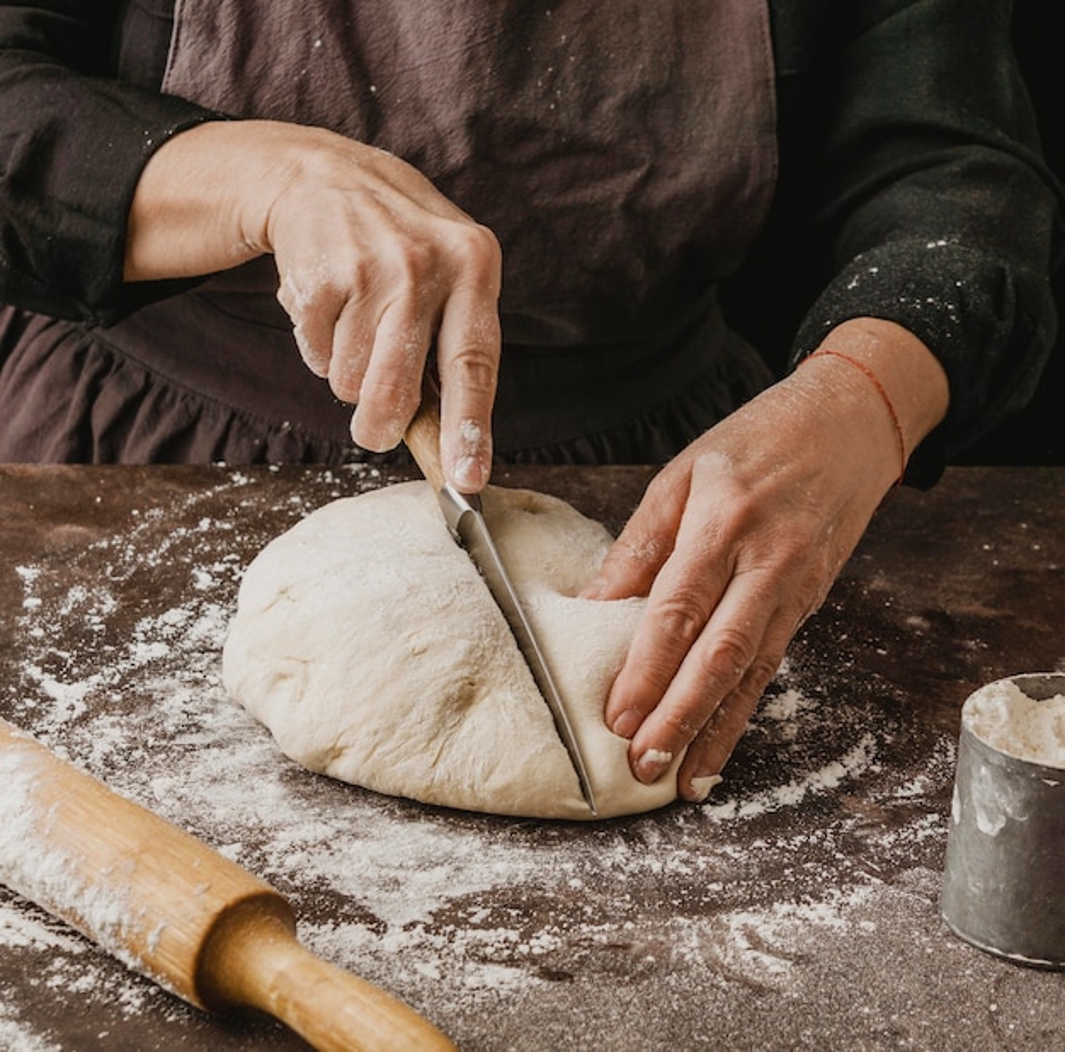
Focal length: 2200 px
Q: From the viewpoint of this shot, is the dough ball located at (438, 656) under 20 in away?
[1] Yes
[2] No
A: 2
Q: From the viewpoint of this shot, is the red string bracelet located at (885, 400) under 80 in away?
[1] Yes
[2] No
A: 1
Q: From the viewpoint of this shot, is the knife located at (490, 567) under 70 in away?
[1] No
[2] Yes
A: 2
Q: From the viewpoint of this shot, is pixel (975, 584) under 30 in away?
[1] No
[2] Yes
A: 1
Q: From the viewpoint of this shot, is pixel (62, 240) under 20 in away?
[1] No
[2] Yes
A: 1
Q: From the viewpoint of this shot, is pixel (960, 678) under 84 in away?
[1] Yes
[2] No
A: 1
